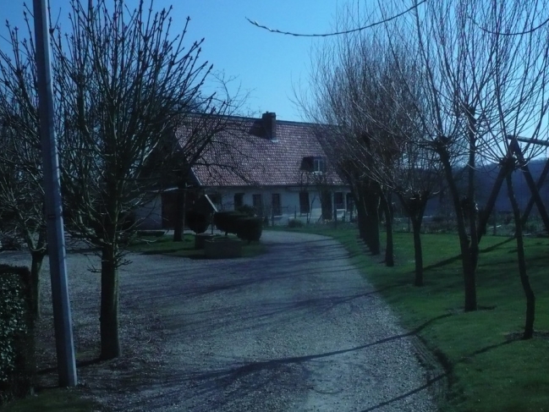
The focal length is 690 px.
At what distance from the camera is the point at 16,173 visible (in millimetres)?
11100

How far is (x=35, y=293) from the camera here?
37.7ft

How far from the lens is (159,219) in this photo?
34.3m

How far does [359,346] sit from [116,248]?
11.7 feet

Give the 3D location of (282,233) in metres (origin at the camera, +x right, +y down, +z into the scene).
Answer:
(0.44, 1.41, 36.13)

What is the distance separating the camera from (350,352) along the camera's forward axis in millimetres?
9208

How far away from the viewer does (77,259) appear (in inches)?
984

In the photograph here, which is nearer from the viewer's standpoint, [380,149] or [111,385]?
[111,385]

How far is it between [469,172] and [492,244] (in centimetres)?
1331

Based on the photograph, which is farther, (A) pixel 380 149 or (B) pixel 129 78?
(A) pixel 380 149

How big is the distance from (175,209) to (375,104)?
793 inches

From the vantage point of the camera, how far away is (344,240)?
30482mm

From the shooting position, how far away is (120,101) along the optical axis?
328 inches

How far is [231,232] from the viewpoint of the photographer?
31.3m

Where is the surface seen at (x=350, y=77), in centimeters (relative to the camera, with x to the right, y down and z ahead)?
(181, -306, 1651)

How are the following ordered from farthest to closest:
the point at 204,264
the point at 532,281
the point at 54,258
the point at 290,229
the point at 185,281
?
the point at 290,229, the point at 204,264, the point at 185,281, the point at 532,281, the point at 54,258

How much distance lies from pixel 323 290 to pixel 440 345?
6.46m

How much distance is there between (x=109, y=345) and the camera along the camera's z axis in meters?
9.24

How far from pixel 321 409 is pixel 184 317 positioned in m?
6.05

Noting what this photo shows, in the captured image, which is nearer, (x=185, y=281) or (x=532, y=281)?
(x=532, y=281)

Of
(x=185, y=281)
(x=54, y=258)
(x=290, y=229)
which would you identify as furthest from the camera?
(x=290, y=229)

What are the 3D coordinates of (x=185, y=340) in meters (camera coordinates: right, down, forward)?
(-1.33, 2.02, 10.42)

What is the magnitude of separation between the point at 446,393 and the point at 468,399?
0.46m
